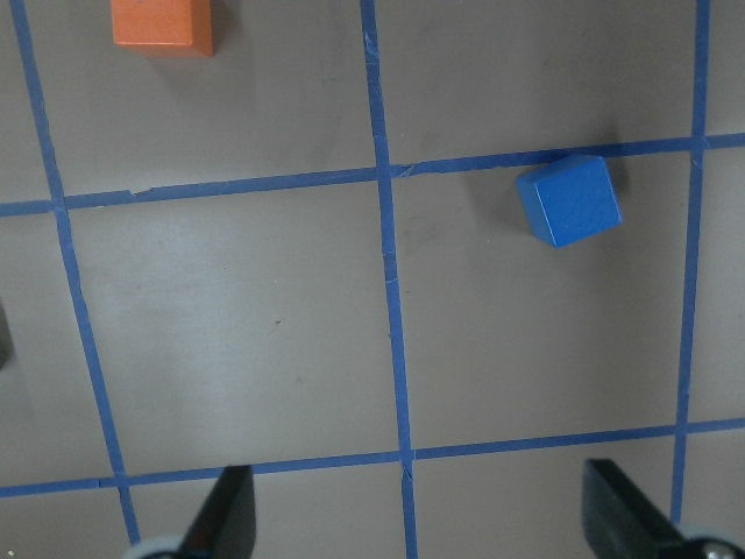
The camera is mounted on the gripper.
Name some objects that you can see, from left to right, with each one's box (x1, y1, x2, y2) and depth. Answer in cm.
- orange cube: [111, 0, 213, 57]; 33.8 cm
- blue cube: [517, 155, 623, 247]; 36.5 cm

